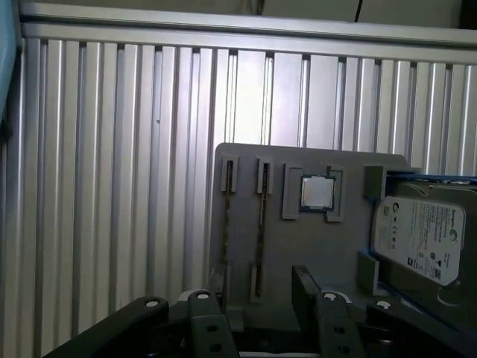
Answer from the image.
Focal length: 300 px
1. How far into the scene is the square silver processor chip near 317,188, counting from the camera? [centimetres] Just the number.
29.9
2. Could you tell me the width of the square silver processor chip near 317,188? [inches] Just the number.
1.3
